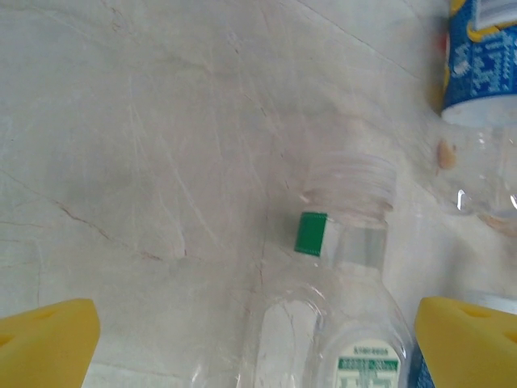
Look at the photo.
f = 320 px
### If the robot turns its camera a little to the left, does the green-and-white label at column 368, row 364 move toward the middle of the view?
No

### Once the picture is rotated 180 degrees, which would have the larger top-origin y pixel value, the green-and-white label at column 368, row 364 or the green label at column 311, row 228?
The green label

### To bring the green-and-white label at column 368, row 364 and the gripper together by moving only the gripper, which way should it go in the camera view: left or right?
Right

